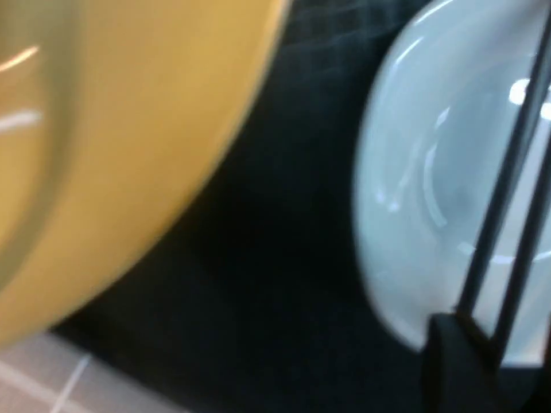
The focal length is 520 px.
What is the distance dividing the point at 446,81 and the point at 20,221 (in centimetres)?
15.9

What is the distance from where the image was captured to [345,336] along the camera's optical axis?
0.22m

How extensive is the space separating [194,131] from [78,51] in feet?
0.26

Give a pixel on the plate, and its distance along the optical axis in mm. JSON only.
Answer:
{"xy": [449, 172], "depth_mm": 197}

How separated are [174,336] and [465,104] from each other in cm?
14.9

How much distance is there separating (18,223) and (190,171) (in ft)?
0.28

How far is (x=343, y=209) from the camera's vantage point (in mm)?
208

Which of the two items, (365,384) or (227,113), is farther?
(365,384)

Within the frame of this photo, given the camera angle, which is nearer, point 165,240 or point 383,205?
point 383,205

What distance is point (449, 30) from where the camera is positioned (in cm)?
17.0

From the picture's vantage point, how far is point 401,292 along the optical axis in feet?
0.61

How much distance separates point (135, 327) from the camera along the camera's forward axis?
22.1 centimetres

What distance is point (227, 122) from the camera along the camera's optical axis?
133 millimetres

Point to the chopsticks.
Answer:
[548, 178]

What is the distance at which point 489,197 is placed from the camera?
198 mm

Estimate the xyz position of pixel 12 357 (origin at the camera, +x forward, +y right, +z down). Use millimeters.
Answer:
(228, -110, 64)

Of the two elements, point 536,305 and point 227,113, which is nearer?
point 227,113

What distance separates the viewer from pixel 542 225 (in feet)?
0.64

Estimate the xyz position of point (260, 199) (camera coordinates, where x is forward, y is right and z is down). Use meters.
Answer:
(0.209, -0.006, -0.003)
